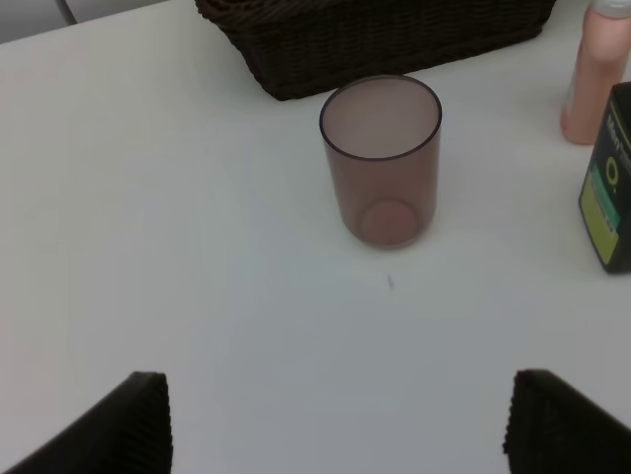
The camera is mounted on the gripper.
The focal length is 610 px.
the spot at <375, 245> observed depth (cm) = 40.0
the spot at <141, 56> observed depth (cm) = 53.7
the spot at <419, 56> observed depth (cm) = 47.8
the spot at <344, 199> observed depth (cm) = 36.8
